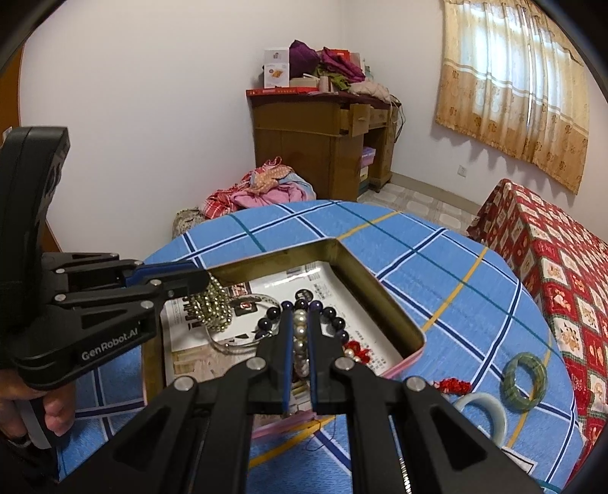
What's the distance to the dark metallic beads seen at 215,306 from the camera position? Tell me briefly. I'd estimate 17.5 centimetres.
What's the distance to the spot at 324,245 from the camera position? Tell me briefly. I'd estimate 24.5 centimetres.
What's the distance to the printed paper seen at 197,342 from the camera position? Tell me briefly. I'd estimate 19.1 centimetres.
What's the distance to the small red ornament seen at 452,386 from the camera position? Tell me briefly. I'd estimate 14.2 centimetres.
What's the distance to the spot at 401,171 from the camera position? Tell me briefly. I'd estimate 194.0 centimetres.
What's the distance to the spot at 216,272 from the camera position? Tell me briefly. I'd estimate 21.0 centimetres.
